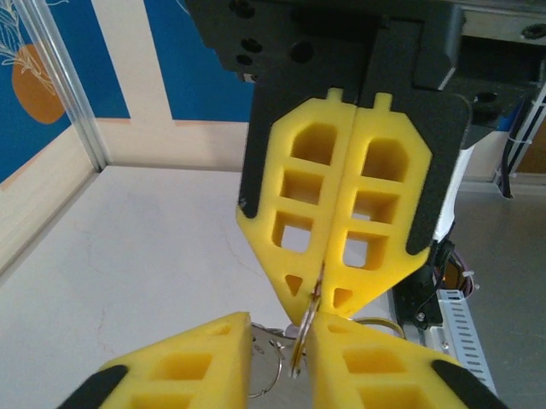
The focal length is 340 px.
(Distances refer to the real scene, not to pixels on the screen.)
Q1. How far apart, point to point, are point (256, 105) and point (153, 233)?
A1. About 67.8 centimetres.

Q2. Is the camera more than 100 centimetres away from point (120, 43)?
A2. Nope.

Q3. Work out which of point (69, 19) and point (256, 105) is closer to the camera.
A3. Point (256, 105).

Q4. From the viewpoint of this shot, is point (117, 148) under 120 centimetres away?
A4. Yep.

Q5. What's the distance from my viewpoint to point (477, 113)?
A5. About 11.5 centimetres.

